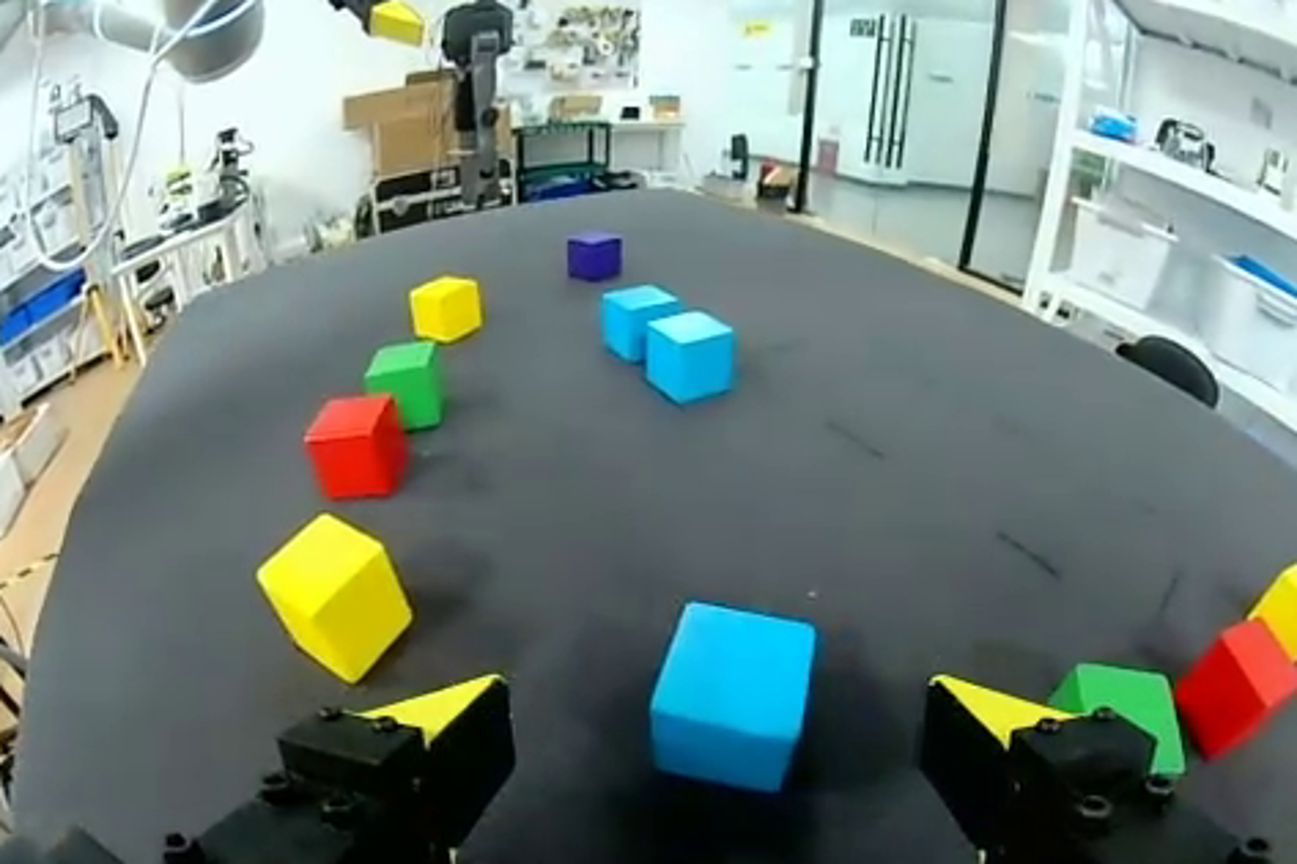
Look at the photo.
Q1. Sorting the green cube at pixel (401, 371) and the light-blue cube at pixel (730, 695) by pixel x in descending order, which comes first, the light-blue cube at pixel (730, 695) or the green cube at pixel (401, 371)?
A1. the light-blue cube

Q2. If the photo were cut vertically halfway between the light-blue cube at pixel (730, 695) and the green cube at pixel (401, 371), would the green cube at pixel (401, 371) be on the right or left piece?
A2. left

